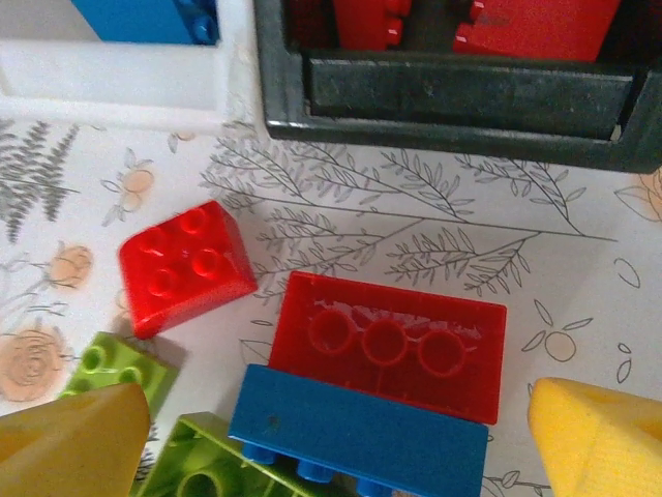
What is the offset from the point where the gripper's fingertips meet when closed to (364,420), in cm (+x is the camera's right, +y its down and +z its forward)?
(0.6, 0.7, 0.7)

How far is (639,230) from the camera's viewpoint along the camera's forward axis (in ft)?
0.44

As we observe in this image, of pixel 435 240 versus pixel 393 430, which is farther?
pixel 435 240

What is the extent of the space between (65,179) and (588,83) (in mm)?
202

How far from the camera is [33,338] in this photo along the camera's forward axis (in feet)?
0.51

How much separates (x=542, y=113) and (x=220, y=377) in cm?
13.2

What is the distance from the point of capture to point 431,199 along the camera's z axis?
0.15m

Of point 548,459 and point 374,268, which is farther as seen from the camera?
point 374,268

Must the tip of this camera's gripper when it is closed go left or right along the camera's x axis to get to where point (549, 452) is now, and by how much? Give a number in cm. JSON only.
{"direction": "right", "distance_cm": 4.6}

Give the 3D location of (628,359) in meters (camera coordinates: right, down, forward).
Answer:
(0.091, 0.034, 0.123)

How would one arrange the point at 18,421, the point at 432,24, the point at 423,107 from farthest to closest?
the point at 432,24 > the point at 423,107 > the point at 18,421

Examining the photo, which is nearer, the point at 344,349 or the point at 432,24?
the point at 344,349

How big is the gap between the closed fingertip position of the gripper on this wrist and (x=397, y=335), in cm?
2.8

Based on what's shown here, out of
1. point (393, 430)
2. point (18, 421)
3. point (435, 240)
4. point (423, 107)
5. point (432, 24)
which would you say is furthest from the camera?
point (432, 24)

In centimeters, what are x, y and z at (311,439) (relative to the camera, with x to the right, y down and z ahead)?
(-0.6, 4.8, 10.0)

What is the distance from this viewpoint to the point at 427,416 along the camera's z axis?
0.10 m

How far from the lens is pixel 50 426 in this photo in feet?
0.23

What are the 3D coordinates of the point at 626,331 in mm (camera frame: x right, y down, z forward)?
(92, 26, 126)

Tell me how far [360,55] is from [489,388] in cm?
10.1

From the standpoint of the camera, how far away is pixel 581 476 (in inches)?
3.01

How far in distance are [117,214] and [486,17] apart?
0.16 meters

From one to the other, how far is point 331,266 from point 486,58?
0.08 metres

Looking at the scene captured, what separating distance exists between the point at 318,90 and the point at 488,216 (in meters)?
0.07

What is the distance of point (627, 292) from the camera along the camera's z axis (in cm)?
12.9

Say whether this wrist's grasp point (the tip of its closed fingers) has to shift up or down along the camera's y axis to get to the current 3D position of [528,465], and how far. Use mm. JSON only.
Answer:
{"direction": "down", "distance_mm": 29}

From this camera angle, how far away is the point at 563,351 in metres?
0.13

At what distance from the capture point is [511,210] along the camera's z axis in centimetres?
14.4
